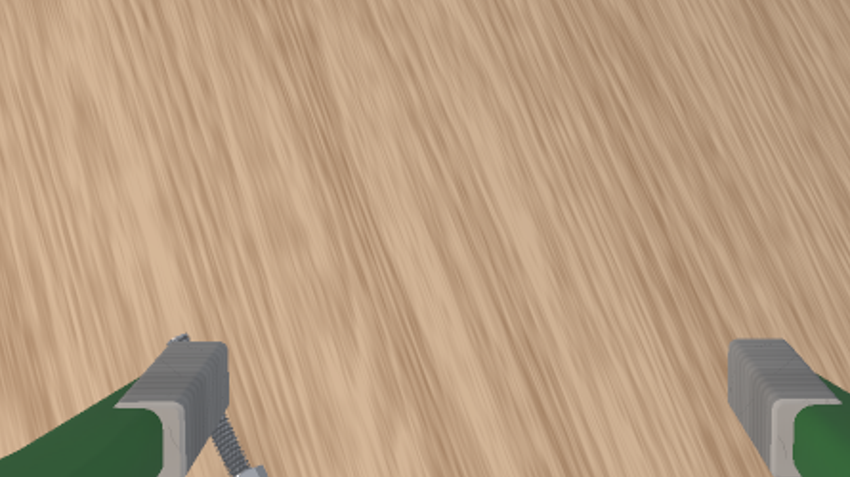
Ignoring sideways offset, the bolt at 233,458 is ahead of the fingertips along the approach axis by 2.8 in.
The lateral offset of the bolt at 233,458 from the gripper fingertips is 1.9 in to the left.
